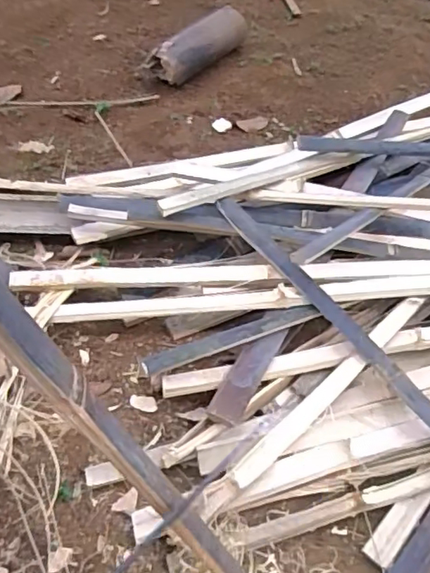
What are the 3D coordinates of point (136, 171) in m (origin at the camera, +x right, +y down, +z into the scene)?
(-0.158, -0.244, 1.111)

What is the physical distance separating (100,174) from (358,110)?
2.323 feet

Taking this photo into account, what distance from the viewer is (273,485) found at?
737 millimetres

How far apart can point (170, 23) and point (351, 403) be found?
131.3 centimetres

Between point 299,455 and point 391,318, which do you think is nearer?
point 299,455

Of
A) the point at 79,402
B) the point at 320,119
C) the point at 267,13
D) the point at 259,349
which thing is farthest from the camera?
the point at 267,13

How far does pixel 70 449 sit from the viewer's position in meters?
0.774

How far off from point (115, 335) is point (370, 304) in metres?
0.414

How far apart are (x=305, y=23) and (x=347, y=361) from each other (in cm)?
124.1

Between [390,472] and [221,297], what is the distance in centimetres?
34.2

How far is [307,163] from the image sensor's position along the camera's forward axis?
40.30 inches

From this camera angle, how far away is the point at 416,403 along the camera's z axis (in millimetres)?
760

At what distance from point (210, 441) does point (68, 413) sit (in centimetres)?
43.1

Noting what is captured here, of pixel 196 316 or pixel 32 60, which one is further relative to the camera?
pixel 32 60

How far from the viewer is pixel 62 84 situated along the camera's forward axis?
1.333 meters

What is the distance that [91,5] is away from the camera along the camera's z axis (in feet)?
5.138

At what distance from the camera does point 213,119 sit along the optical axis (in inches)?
50.53

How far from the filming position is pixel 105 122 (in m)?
1.255

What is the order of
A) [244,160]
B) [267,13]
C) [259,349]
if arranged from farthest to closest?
[267,13] > [244,160] > [259,349]

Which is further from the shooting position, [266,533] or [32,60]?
[32,60]

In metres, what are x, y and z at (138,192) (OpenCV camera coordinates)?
(-0.141, -0.183, 1.012)

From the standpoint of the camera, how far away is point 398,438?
775 millimetres

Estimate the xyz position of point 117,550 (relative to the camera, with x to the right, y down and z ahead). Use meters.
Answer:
(-0.116, 0.316, 0.695)
